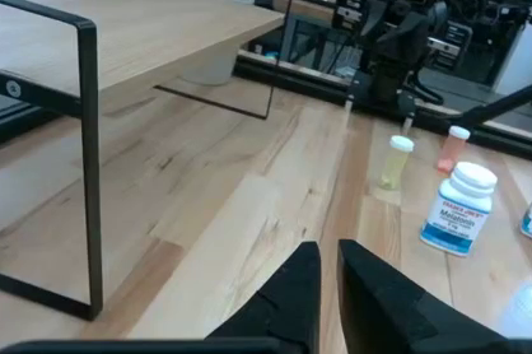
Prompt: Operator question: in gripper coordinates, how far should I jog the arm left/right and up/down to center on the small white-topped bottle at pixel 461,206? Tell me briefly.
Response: Move 15.0 centimetres to the right and 9.2 centimetres down.

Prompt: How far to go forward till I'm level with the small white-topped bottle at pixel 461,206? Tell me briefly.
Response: The small white-topped bottle at pixel 461,206 is 26.0 centimetres ahead.

